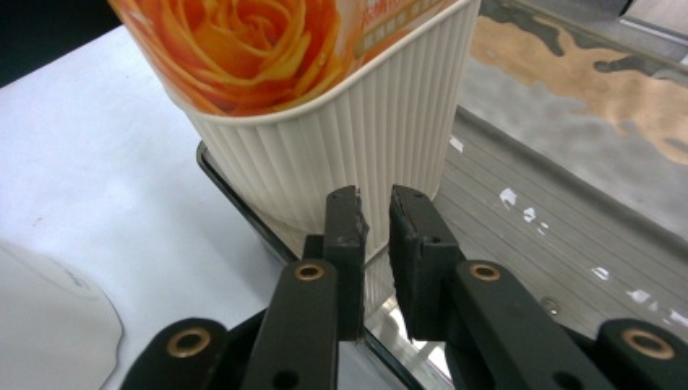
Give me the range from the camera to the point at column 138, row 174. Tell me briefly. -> Looks like 226 mm.
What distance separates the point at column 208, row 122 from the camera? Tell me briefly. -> I'd say 81 mm.
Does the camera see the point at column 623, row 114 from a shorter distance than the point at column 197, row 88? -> no
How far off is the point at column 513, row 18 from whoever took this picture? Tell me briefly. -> It's 167 mm away.
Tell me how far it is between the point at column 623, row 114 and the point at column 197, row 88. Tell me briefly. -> My estimate is 175 mm.
